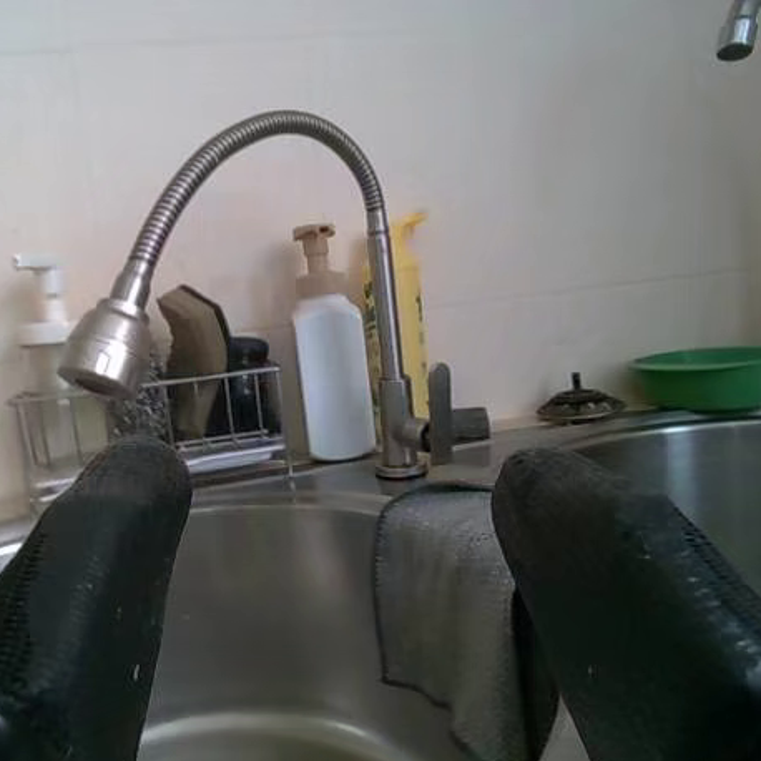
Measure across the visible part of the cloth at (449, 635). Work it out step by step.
Real size ~ 15.6 cm
Edges: (430, 484), (464, 746)
Size in the image = sqrt((464 - 430)**2 + (746 - 484)**2) = 264 px
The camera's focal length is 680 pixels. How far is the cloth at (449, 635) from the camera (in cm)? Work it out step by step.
Distance from the camera = focal length * real size / size in the image = 680 * 15.6 / 264 = 40.2 cm
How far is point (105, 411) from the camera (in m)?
0.49
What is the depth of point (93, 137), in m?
0.53
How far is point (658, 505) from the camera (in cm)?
7.4
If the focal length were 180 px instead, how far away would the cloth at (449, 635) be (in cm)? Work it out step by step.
Distance from the camera = focal length * real size / size in the image = 180 * 15.6 / 264 = 10.6 cm
